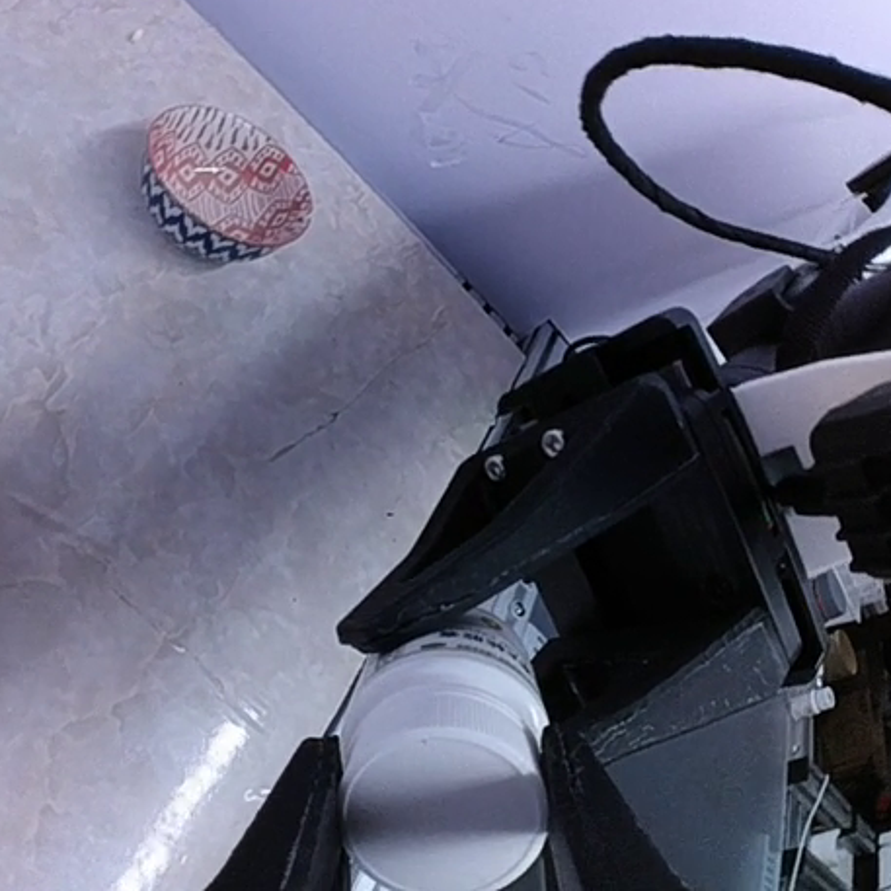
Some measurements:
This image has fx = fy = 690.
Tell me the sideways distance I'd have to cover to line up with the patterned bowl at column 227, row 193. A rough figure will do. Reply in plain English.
The horizontal offset in the image from the tool tip to the patterned bowl at column 227, row 193 is 14 centimetres to the left.
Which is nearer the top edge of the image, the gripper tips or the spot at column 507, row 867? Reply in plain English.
The gripper tips are nearer the top of the image than the spot at column 507, row 867.
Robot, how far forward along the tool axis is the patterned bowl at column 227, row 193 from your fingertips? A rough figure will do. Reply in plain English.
Projected onto the approach axis, the distance from the fingertips to the patterned bowl at column 227, row 193 comes to 40 centimetres.
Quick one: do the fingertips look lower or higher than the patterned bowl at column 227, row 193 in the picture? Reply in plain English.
In the picture, the fingertips appear lower than the patterned bowl at column 227, row 193.
